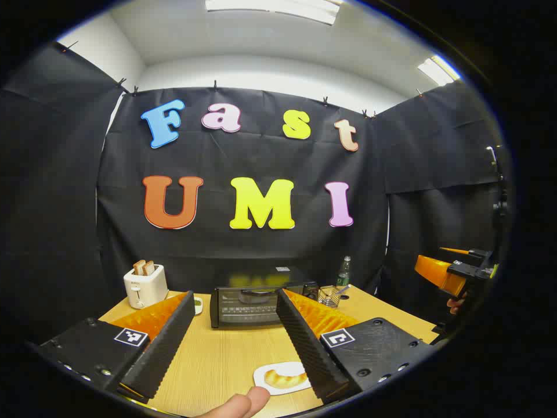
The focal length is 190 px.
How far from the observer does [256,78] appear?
999 mm

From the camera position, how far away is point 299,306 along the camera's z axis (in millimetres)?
114

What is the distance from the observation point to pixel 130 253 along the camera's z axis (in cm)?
64.0

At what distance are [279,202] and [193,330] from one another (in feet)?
2.473

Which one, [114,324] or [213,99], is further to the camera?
[213,99]

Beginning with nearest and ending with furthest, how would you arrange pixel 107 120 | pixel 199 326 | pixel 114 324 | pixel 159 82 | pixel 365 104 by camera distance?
pixel 114 324 < pixel 199 326 < pixel 107 120 < pixel 159 82 < pixel 365 104

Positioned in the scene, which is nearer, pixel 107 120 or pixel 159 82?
pixel 107 120

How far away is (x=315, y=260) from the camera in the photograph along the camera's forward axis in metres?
0.958

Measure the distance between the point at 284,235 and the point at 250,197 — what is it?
274mm

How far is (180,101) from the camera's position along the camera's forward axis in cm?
81.7

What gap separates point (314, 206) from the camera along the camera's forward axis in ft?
3.237

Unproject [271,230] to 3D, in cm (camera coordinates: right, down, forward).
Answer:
(-3.1, 11.9, 91.5)

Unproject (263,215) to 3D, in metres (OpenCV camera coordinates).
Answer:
(-0.076, 0.034, 0.921)

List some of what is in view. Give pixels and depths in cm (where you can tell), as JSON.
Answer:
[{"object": "oven", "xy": [255, 304], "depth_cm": 47.8}, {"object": "small white plate", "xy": [264, 370]}, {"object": "bottle", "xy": [344, 272], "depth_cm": 76.6}, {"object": "table", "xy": [219, 355]}]

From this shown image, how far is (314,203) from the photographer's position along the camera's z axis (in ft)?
3.244

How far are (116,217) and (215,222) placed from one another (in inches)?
19.44

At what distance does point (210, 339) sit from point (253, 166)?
882mm

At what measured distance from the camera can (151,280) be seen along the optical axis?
0.466 m
